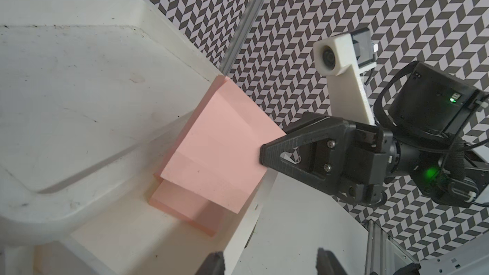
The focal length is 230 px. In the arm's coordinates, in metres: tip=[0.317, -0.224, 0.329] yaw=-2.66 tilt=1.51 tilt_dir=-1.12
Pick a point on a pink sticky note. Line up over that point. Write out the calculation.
Pink sticky note: at (172, 199)
Spot straight below the gripper: below the picture
Error right in the picture ≈ -0.036 m
Error up in the picture ≈ 0.123 m
Picture right, in the arm's axes = (cos(yaw), sin(yaw)) = (cos(-2.66), sin(-2.66)) = (-0.886, -0.463)
Picture up, in the arm's axes = (-sin(yaw), cos(yaw)) = (0.463, -0.886)
Move = error right × picture right + error up × picture up = -0.036 × (-0.886, -0.463) + 0.123 × (0.463, -0.886) = (0.089, -0.092) m
Goal = tip + move = (0.317, -0.224) + (0.089, -0.092) = (0.406, -0.316) m
Distance to move = √(0.089² + (-0.092)²) = 0.128 m
Lined up before the move (within 0.02 m)? 0.128 ≥ 0.02, so no
